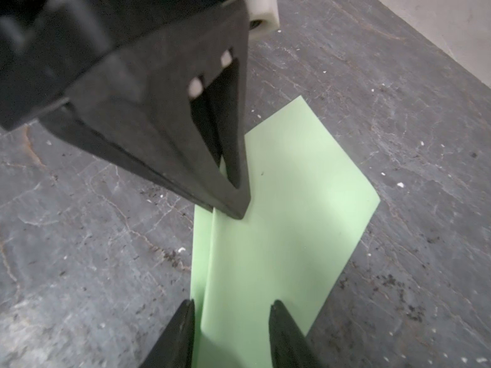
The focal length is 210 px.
**Question:** Find the left/right offset of the raised paper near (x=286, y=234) relative to the tips of the gripper. Report lengths in centimetres. Tell me briefly.
**Answer:** For the raised paper: 3.5 centimetres to the right.

**Question:** would 6.9 centimetres of forward travel leave the gripper short of the raised paper
(Y/N)
**Answer:** N

**Question:** Tell me whether the raised paper is above or below the gripper axis in the wrist view, and how far. Report lengths in centimetres. Tell me briefly.
**Answer:** Estimate: 0.3 centimetres up.

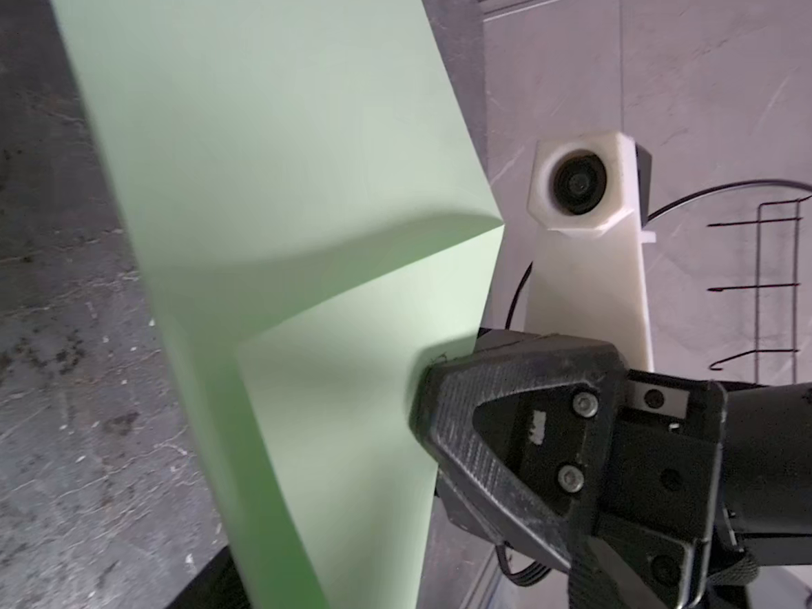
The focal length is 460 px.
**Question:** Find the left/right offset of the paper near (x=289, y=169) relative to the tips of the gripper. Report lengths in centimetres. Tell me briefly.
**Answer:** For the paper near (x=289, y=169): 2.1 centimetres to the left.

**Question:** would 1 centimetre of forward travel leave the gripper short of the paper near (x=289, y=169)
(Y/N)
**Answer:** Y

**Question:** Tell me whether the paper near (x=289, y=169) is above or below the gripper axis in the wrist view, and how far. Report lengths in centimetres. Tell me briefly.
**Answer:** Estimate: 7.2 centimetres up.

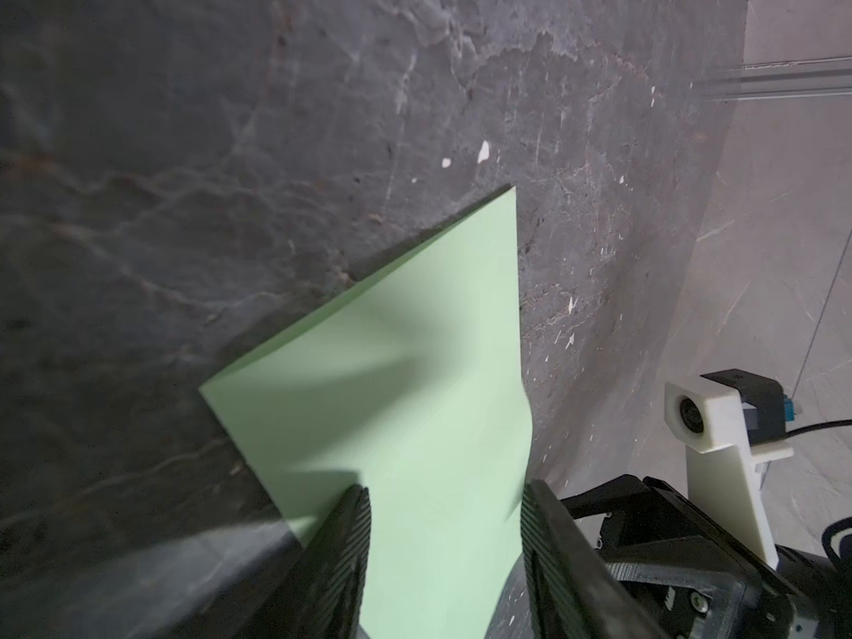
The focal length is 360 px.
**Question:** Find the left/right offset of the paper near (x=404, y=387) relative to the tips of the gripper. Report lengths in centimetres. Tell me briefly.
**Answer:** For the paper near (x=404, y=387): 1.0 centimetres to the left.

**Question:** Tell me whether the paper near (x=404, y=387) is above or below the gripper axis in the wrist view, and how far. Report lengths in centimetres. Tell me briefly.
**Answer:** Estimate: 2.4 centimetres up.

